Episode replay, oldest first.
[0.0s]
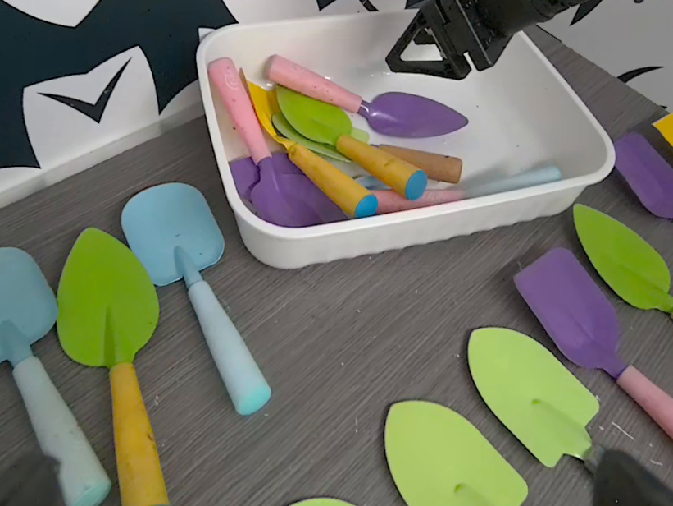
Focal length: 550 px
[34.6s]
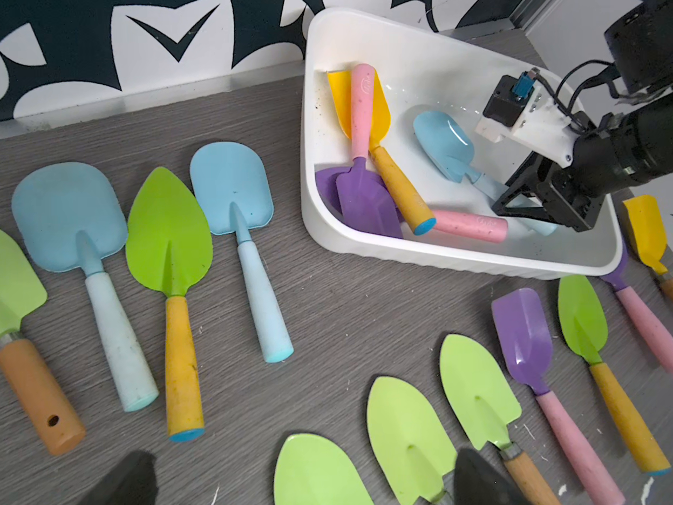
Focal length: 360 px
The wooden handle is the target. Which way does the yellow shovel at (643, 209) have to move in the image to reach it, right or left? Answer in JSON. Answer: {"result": "left"}
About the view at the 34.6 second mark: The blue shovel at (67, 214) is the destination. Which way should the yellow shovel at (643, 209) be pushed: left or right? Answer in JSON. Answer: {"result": "left"}
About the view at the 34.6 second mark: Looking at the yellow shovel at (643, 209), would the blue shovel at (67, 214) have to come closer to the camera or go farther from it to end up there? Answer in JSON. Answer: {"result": "farther"}
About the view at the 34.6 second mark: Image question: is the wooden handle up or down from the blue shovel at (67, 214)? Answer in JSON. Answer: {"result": "down"}
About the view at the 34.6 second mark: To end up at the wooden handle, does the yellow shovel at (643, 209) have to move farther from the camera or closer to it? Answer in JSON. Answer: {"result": "closer"}
